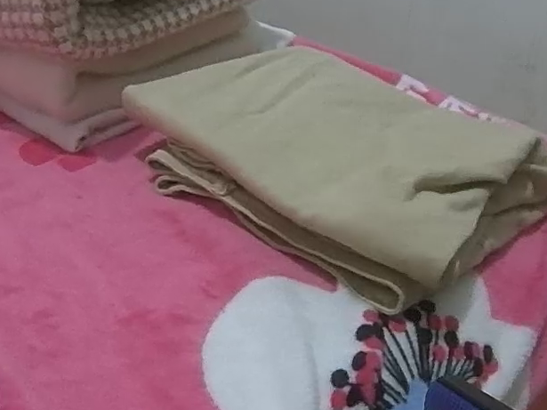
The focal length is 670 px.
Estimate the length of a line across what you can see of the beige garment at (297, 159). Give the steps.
True size ~ 28.5 cm
Endpoints: (123, 94), (509, 240)
Size in the image = sqrt((509 - 123)**2 + (240 - 94)**2) = 413 px
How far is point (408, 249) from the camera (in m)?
0.339
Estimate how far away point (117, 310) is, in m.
0.349
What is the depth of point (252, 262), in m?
0.389
